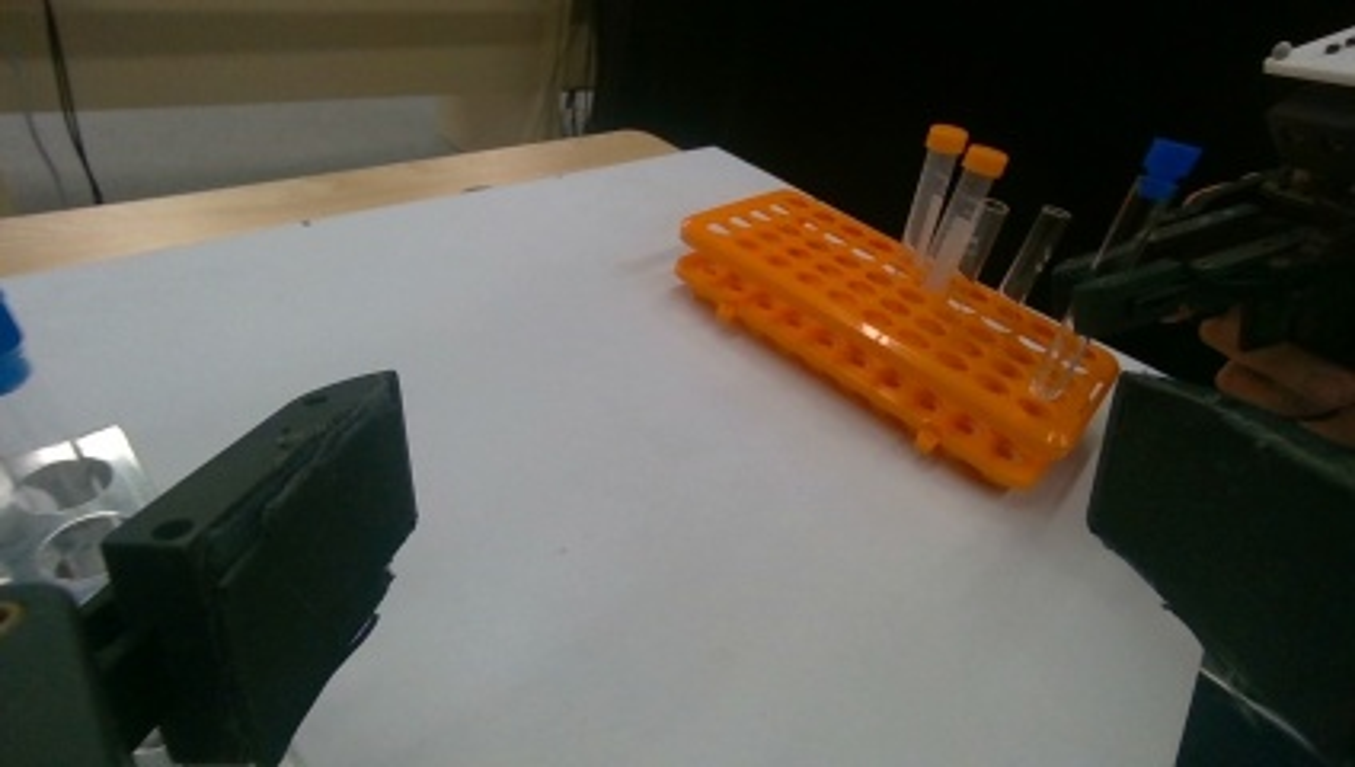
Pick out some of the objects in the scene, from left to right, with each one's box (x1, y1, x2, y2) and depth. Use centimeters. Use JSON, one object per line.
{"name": "orange test tube rack", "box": [674, 189, 1119, 489], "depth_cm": 38.9}
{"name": "open clear test tube", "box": [901, 125, 968, 259], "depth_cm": 38.9}
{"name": "test tube with orange cap", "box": [924, 144, 1007, 291], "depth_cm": 36.7}
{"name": "open clear test tube", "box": [959, 198, 1010, 281], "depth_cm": 34.8}
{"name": "open clear test tube", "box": [997, 205, 1071, 304], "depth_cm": 35.8}

